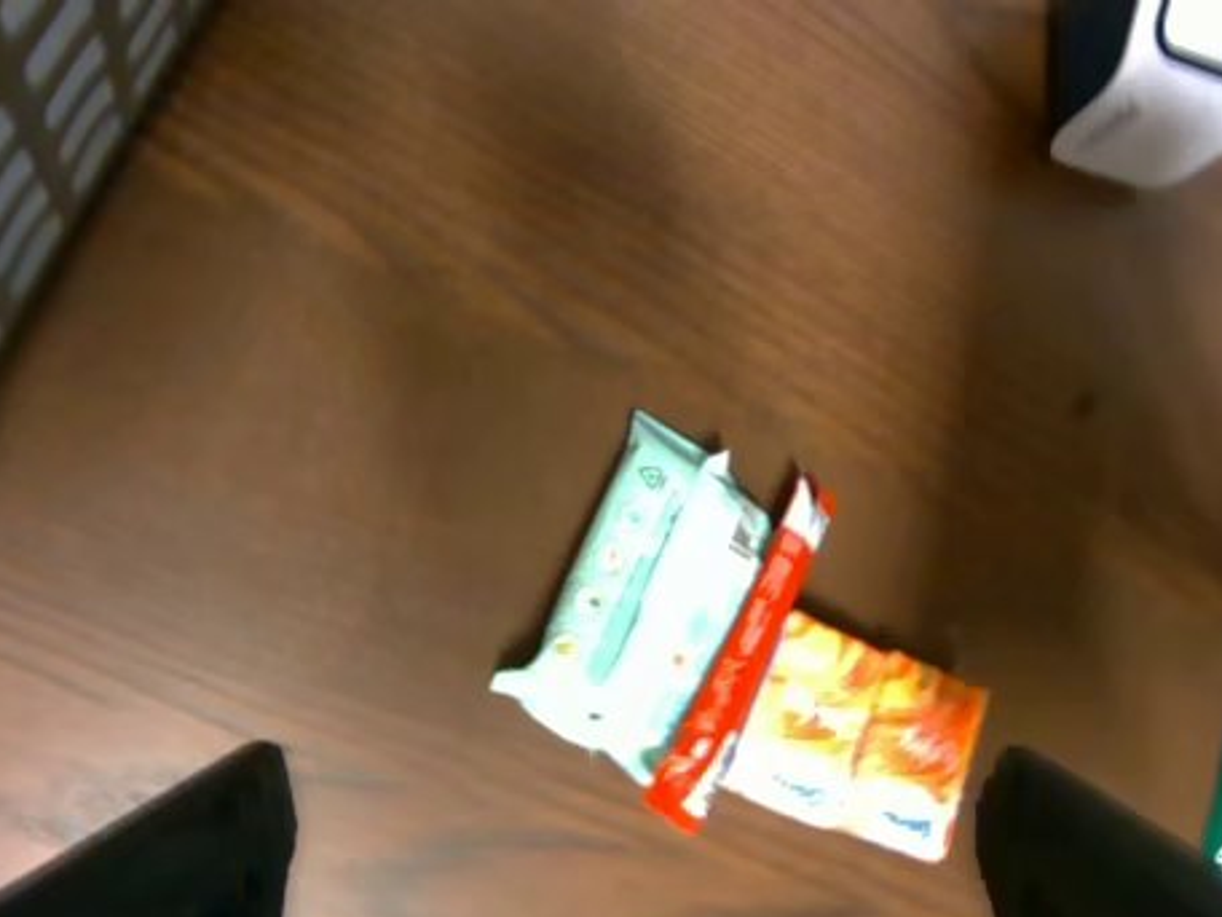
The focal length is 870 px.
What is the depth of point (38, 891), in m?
0.062
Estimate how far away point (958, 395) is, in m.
0.420
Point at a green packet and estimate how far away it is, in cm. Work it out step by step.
Location: (665, 564)
Opposite edges: (566, 739), (719, 453)
Size in pixels = √((719 − 566)² + (739 − 453)²) = 324 px
Physical size ≈ 12.9 cm
Distance from the camera = focal length × physical size ÷ size in pixels = 870 × 12.9 ÷ 324 = 34.6 cm
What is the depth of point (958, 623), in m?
0.406
